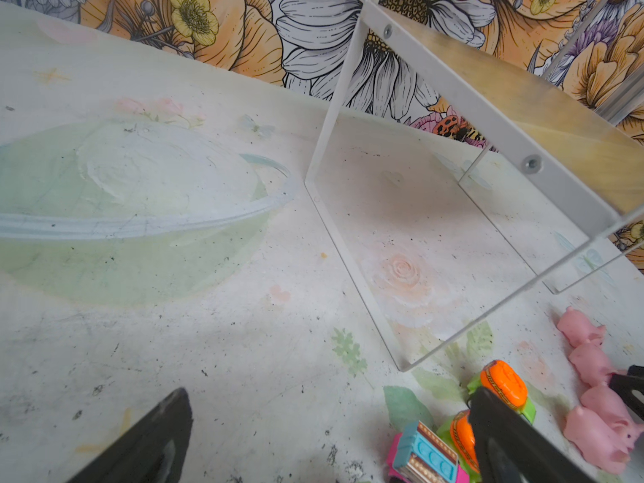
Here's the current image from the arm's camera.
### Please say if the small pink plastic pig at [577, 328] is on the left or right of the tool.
Right.

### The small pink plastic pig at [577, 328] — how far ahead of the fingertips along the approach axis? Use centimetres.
18.0 cm.

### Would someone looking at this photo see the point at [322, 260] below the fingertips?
No.

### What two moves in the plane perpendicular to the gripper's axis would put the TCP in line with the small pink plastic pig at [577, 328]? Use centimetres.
Right by 27.7 cm; down by 13.3 cm.

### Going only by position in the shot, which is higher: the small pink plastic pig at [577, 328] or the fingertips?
The small pink plastic pig at [577, 328].

